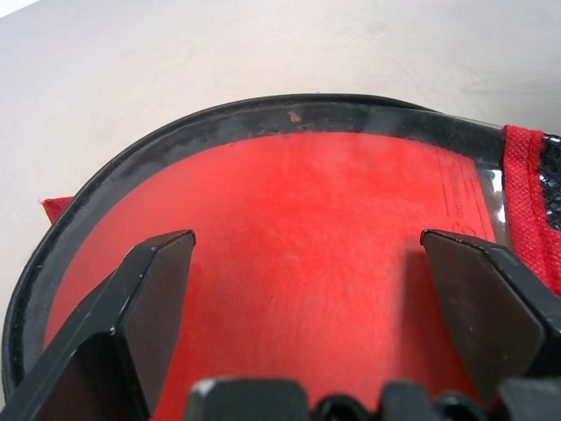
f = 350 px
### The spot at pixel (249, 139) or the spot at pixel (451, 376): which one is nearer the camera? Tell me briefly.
Looks like the spot at pixel (451, 376).

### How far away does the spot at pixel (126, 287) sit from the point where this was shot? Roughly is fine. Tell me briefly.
It's about 0.07 m away.

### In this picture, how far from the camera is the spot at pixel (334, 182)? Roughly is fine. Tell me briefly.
It's roughly 0.13 m from the lens.

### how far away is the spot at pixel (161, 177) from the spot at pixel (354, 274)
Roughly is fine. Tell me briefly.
It comes to 0.09 m.

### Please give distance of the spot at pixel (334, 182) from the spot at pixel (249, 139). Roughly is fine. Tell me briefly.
About 0.04 m apart.

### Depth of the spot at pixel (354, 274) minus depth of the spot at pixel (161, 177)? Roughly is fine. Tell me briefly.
My estimate is -0.03 m.

